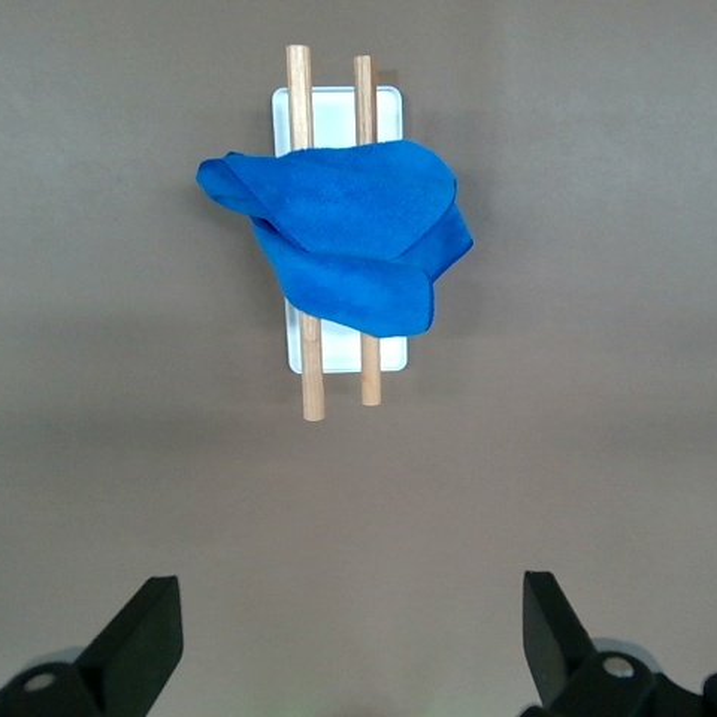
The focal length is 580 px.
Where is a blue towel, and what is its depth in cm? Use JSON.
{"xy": [359, 224], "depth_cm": 36.5}
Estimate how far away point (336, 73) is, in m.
0.470
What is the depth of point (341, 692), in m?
0.611
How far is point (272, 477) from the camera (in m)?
0.550
